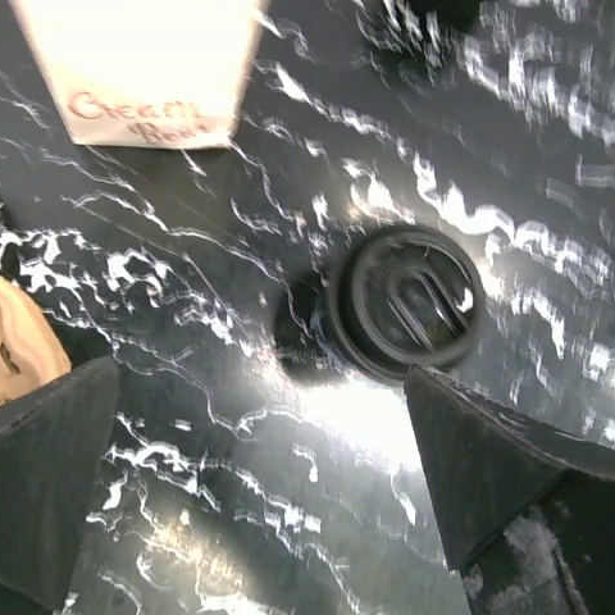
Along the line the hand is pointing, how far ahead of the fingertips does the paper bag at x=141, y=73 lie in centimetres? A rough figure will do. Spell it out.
twenty centimetres
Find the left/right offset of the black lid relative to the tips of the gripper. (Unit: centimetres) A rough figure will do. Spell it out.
right: seven centimetres
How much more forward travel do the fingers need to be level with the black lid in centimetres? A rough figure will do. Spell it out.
nine centimetres
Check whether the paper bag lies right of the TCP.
no
